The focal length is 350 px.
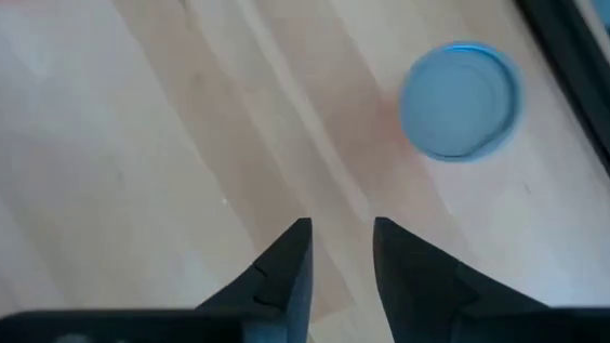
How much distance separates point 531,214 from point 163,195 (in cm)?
27.3

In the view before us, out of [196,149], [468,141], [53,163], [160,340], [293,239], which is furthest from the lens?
[53,163]

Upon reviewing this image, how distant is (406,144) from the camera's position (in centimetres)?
24.3

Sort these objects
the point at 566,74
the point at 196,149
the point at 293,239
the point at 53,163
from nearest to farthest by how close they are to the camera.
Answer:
the point at 293,239 → the point at 566,74 → the point at 196,149 → the point at 53,163

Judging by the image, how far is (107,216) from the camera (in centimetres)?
29.4

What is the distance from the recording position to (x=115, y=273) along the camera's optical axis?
300mm

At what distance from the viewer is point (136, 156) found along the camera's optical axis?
28.2 cm

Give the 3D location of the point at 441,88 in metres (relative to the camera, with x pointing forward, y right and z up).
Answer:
(0.184, 0.073, 0.044)

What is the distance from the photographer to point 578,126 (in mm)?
221

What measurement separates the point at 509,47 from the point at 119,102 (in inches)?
11.33

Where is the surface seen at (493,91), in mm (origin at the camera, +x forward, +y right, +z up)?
(179, 98, 41)

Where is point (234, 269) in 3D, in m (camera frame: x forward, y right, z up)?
(0.279, -0.057, -0.079)

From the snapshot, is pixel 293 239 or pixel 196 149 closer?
pixel 293 239

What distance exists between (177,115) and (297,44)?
0.11 m

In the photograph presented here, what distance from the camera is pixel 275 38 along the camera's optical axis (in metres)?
0.25

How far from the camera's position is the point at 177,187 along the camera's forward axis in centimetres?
27.9

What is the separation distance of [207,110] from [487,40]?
7.93 inches

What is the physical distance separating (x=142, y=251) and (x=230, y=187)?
3.94 inches

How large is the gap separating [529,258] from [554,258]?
16 millimetres

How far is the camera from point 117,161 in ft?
0.94

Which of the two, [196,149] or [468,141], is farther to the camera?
[196,149]

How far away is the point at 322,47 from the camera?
0.24 meters

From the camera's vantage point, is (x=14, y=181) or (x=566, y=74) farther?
(x=14, y=181)
